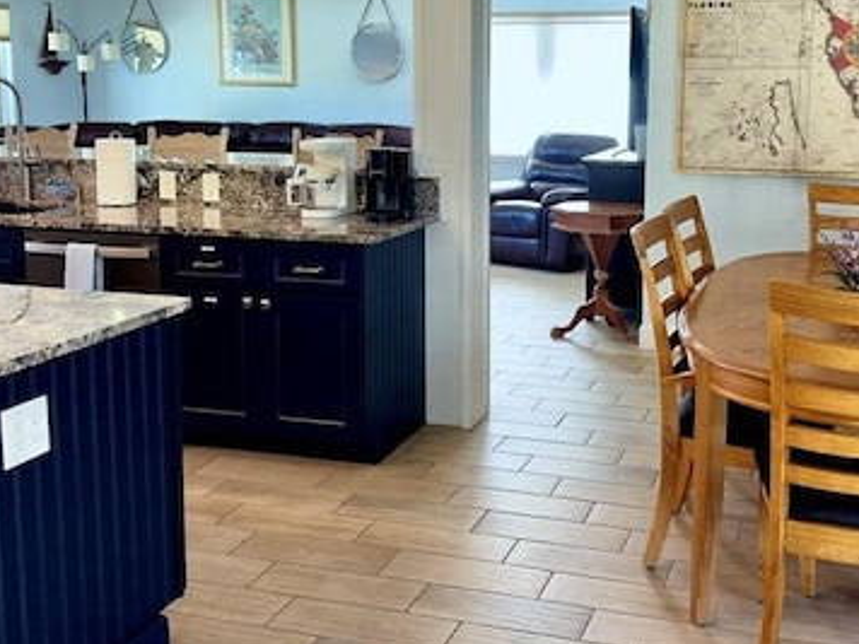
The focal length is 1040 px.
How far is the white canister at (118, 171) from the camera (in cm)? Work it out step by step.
Opposite edges: (114, 134), (117, 207)
Actual size ≈ 31.0 cm
Apparent size = √((117 - 114)² + (207 - 134)²) = 73 px
Depth = focal length · actual size / apparent size = 1040 · 31.0 / 73 = 441.6 cm
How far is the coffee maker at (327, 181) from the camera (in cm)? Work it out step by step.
Opposite edges: (324, 136), (323, 217)
Actual size ≈ 31.9 cm
Apparent size = √((324 - 323)² + (217 - 136)²) = 81 px
Depth = focal length · actual size / apparent size = 1040 · 31.9 / 81 = 409.6 cm
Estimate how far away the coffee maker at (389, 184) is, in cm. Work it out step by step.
Opposite edges: (389, 147), (389, 222)
Actual size ≈ 28.9 cm
Apparent size = 222 - 147 = 75 px
Depth = focal length · actual size / apparent size = 1040 · 28.9 / 75 = 400.7 cm
